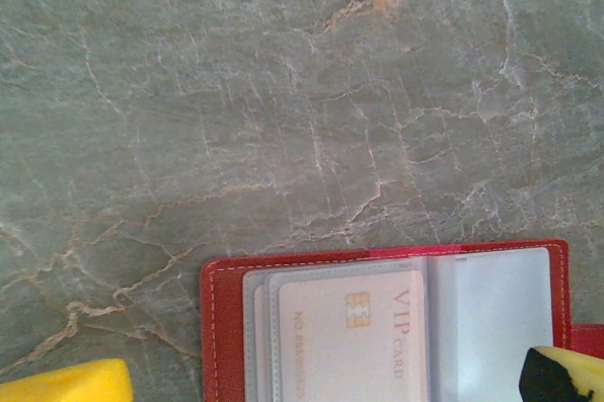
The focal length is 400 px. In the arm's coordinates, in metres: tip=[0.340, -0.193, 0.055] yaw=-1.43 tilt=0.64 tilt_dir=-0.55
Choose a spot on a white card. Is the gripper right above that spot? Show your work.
White card: pixel (352, 338)
Where the gripper would land: (275, 332)
Error right in the image ≈ 0.026 m
Error up in the image ≈ -0.005 m
Image right, in the arm's axes = (cos(yaw), sin(yaw)) = (cos(-1.43), sin(-1.43)) = (0.140, -0.990)
Image up, in the arm's axes = (-sin(yaw), cos(yaw)) = (0.990, 0.140)
Move = error right × image right + error up × image up = 0.026 × (0.140, -0.990) + (-0.005) × (0.990, 0.140) = (-0.001, -0.026) m
Goal = tip + move = (0.340, -0.193) + (-0.001, -0.026) = (0.339, -0.219) m
Length of the move = √((-0.001)² + (-0.026)²) = 0.026 m
Lined up (within 0.02 m)? 0.026 ≥ 0.02, so no
